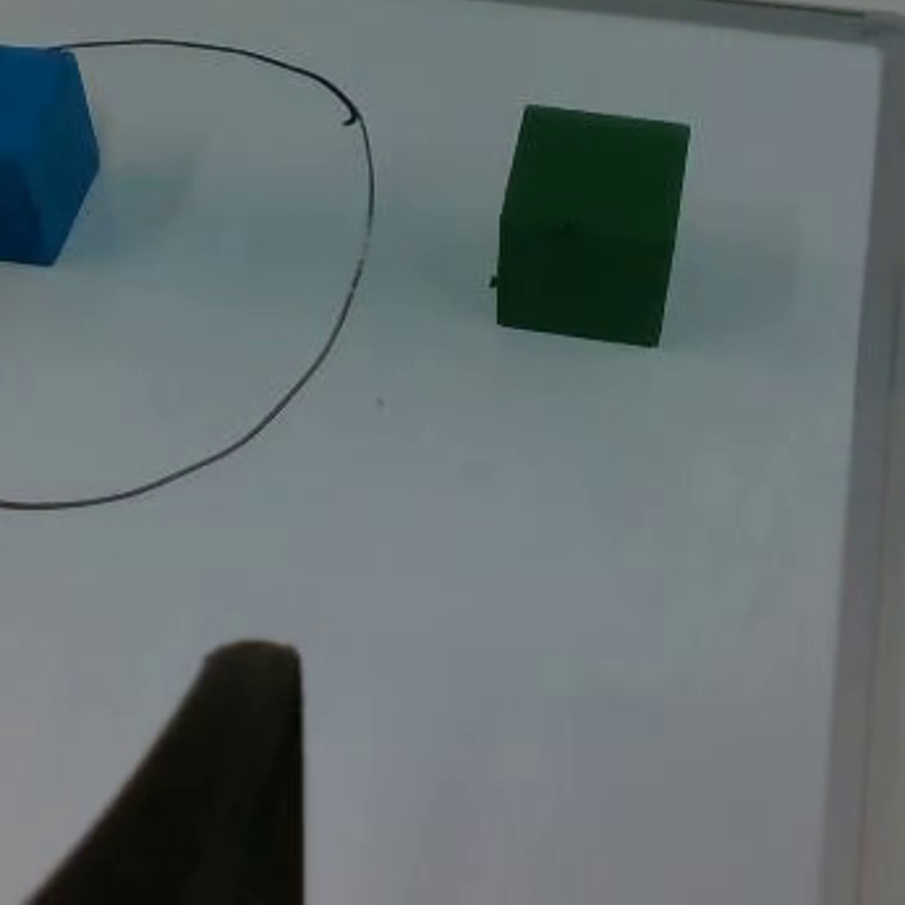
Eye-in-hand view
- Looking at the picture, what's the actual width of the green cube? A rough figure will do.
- 49 millimetres
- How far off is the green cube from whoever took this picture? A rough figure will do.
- 445 millimetres
